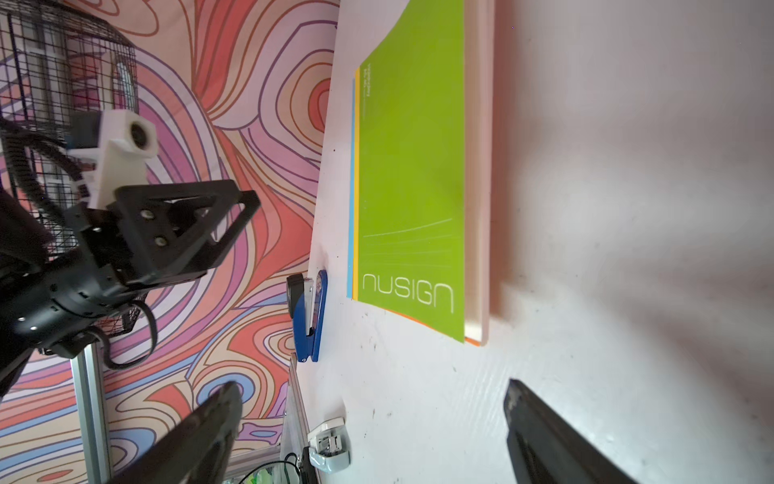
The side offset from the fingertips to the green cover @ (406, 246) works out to 20 millimeters to the right.
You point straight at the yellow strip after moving 23 millimeters to the left and 0 millimeters up.
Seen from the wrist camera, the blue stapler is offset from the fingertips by 117 millimeters to the left.
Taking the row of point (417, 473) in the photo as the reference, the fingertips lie above it.
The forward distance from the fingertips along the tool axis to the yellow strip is 199 millimeters.
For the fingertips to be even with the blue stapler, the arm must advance 286 millimeters.
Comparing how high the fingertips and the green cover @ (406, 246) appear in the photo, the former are lower.
